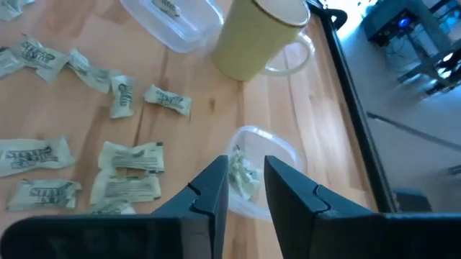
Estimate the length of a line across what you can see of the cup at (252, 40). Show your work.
Actual size ≈ 12.2 cm
Endpoints: (218, 40), (310, 40)
Size in the image = 310 − 218 = 92 px
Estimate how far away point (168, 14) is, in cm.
34.8
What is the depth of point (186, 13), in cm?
36.3
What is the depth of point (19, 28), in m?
0.246
